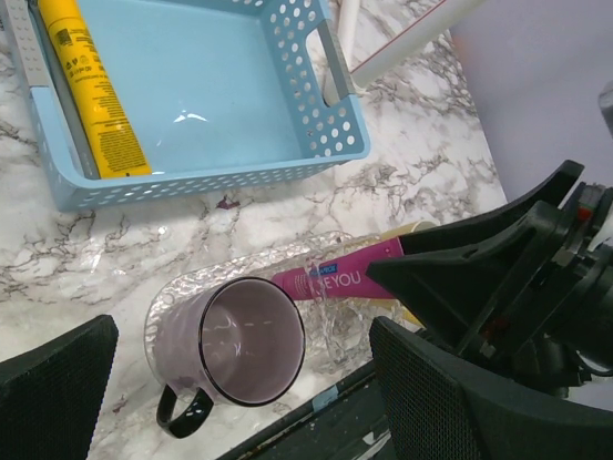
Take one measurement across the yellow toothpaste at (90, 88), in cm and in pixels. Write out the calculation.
Physical size ≈ 3.0 cm
Edge pixels: (74, 96), (109, 80)
Apparent size = √((109 - 74)² + (96 - 80)²) = 38 px
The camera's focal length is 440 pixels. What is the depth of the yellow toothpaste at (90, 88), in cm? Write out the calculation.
Distance from the camera = focal length · physical size / apparent size = 440 · 3.0 / 38 = 34.7 cm
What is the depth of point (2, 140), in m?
0.31
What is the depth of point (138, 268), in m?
0.36
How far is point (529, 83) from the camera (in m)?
0.72
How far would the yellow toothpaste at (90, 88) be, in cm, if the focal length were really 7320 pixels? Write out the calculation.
Distance from the camera = focal length · physical size / apparent size = 7320 · 3.0 / 38 = 577.9 cm
